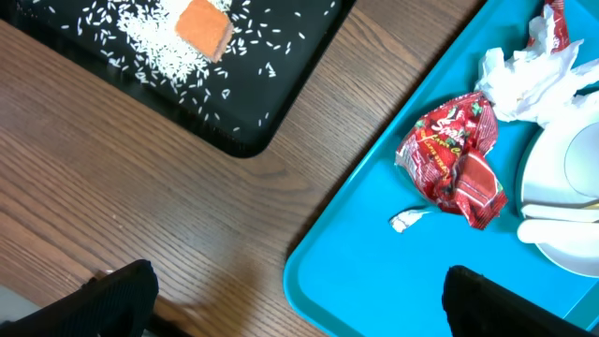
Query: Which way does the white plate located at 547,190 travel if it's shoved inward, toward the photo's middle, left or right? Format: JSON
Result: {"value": "left"}
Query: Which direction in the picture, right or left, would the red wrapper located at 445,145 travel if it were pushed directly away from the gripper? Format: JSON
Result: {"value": "right"}
